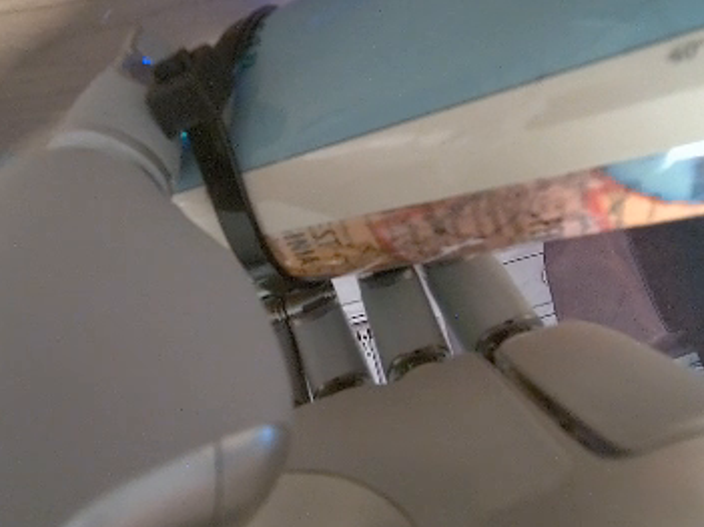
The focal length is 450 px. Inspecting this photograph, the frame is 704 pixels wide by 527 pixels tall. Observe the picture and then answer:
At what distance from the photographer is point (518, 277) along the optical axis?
0.60 metres

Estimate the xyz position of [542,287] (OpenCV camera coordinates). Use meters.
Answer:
(0.232, 0.028, 0.609)

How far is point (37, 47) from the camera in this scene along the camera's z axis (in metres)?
0.16

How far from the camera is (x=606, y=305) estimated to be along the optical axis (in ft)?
2.04

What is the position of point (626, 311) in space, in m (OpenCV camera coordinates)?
(0.335, 0.056, 0.625)

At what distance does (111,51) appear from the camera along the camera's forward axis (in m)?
0.17

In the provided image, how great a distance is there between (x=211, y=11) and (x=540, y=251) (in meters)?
0.54

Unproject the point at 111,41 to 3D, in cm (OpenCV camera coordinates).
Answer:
(-9.6, -8.2, 16.5)

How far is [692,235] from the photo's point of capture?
67.6cm

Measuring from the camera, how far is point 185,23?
0.17 metres

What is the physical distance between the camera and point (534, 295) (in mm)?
605

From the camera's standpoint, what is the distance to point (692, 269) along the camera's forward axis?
669mm

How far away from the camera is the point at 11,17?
0.14 m
